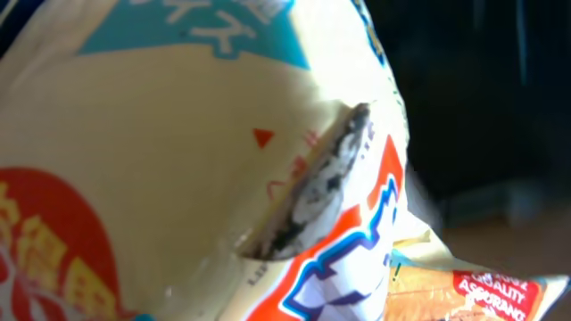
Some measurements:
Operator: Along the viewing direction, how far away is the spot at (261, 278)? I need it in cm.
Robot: 5.9 cm.
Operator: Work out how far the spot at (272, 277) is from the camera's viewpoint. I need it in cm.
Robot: 5.9 cm.
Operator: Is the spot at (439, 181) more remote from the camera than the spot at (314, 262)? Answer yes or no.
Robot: Yes.
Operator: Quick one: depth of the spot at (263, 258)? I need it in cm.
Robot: 5.9 cm.
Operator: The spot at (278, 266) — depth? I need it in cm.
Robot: 5.9 cm.
